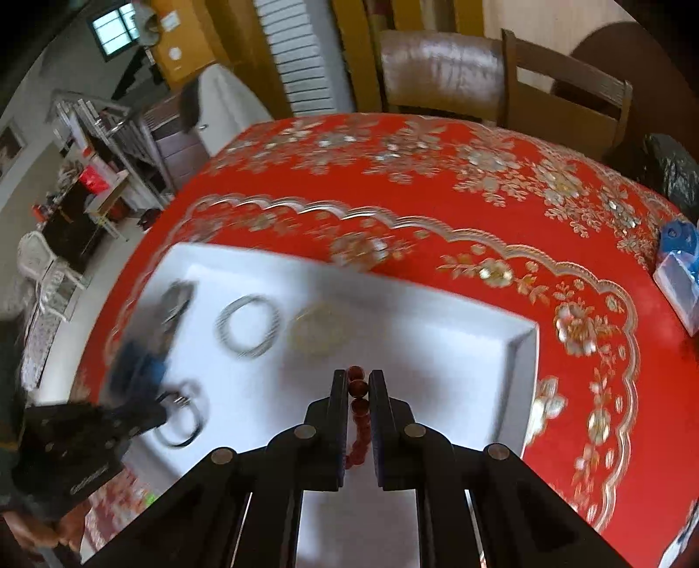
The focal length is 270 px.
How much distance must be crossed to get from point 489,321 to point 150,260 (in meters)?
0.41

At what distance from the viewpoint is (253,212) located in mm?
286

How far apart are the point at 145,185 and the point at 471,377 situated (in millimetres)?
2399

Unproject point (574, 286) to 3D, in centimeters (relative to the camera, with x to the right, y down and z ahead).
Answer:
(19.5, -2.1, 17.7)

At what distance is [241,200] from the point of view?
305 millimetres

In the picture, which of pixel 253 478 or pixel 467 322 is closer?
pixel 253 478

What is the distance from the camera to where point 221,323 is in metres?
0.22

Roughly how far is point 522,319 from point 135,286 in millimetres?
428

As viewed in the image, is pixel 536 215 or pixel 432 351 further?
pixel 536 215

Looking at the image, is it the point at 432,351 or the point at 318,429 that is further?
the point at 432,351

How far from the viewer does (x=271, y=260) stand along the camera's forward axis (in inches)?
7.96

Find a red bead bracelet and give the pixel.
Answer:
(359, 406)

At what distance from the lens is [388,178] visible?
27.1cm

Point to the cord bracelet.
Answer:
(186, 422)

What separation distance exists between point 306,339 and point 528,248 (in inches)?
8.20

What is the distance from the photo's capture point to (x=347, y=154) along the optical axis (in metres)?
0.31

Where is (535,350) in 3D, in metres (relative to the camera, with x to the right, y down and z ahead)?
(0.109, 0.024, 0.132)

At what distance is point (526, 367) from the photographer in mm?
140

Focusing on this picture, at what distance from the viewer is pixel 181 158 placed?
69.1cm
